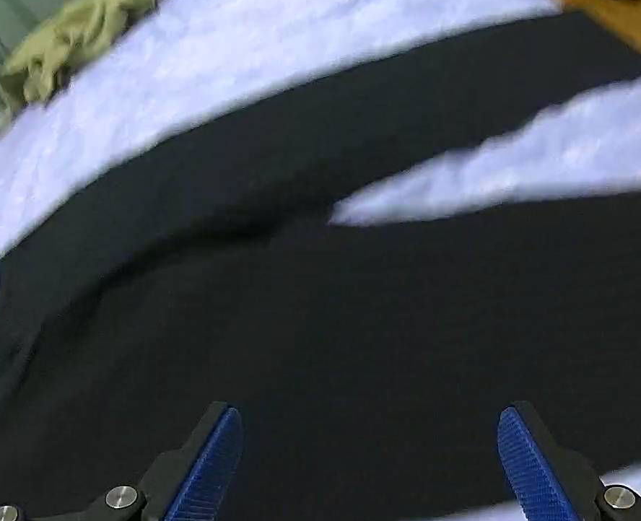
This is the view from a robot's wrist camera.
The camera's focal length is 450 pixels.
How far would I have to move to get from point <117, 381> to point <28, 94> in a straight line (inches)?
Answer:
53.7 inches
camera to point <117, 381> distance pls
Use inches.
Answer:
Estimated at 12.2 inches.
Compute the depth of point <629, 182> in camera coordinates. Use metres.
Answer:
It's roughly 0.276 metres from the lens.
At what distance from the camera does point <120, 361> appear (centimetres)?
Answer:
Somewhere near 31.8 centimetres.
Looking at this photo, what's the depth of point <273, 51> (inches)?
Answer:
The camera is 22.6 inches from point <273, 51>.
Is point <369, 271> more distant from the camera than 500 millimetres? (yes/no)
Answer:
no
